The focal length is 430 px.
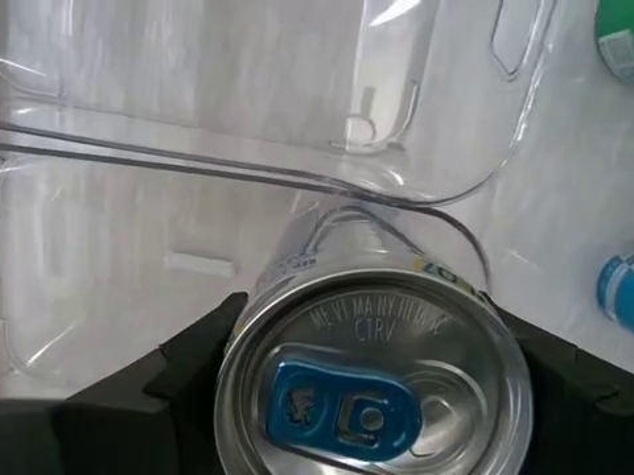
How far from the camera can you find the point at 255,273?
0.248 meters

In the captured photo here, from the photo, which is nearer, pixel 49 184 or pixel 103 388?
pixel 103 388

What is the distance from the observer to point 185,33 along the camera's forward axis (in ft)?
0.710

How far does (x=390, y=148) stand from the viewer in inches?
9.07

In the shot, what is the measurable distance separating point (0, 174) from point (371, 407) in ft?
0.827

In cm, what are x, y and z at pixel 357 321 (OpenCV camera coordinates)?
(0.7, 1.4, 7.1)

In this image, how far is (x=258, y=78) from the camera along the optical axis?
8.73 inches

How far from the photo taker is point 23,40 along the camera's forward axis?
21.7 centimetres

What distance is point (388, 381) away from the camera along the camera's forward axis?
66 millimetres

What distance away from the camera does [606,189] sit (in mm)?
236

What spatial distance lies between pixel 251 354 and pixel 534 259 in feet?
0.729

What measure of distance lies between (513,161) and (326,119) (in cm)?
10.4

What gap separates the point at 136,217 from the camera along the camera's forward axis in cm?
23.9

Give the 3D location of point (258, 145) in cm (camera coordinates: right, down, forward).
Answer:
(-3.1, -4.9, 23.0)

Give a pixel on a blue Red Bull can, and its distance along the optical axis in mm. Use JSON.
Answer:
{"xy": [374, 384], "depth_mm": 66}

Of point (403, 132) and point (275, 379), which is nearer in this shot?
point (275, 379)

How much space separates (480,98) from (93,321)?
253mm

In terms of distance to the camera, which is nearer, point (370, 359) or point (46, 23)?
point (370, 359)
